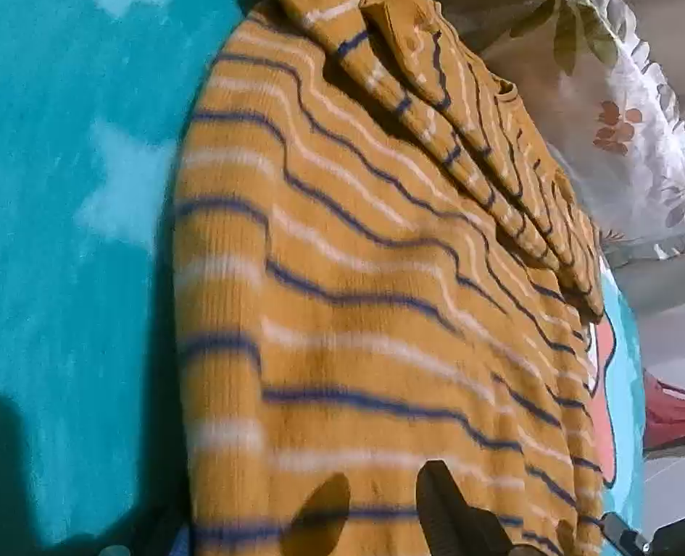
- How far do you reckon the orange knit sweater seen at x=370, y=316 is from the floral pillow seen at x=638, y=114, in centimeters? Reply in plain English.
- In the real scene, the orange knit sweater seen at x=370, y=316 and the floral pillow seen at x=638, y=114 are separated by 49.6 centimeters, point to point.
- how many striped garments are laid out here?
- just one
- Find the depth of point x=266, y=132. Report lengths in centimeters. Reply in plain English.
- The depth at point x=266, y=132 is 14.2 centimeters.
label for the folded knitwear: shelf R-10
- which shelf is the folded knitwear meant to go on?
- shelf R-10
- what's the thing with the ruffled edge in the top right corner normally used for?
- it's for resting your head on when you lie down.
- What depth would a depth sensor at the camera report for the orange knit sweater seen at x=370, y=316, in centimeters? Reply in plain English.
- The orange knit sweater seen at x=370, y=316 is at a depth of 15.9 centimeters.
- Which is farther away in this picture, the floral pillow seen at x=638, y=114 or point x=72, y=355? Reply in plain English.
- Of the floral pillow seen at x=638, y=114 and point x=72, y=355, the more remote from the camera is the floral pillow seen at x=638, y=114.
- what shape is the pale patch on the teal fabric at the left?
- star
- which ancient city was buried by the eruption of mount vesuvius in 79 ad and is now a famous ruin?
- pompeii
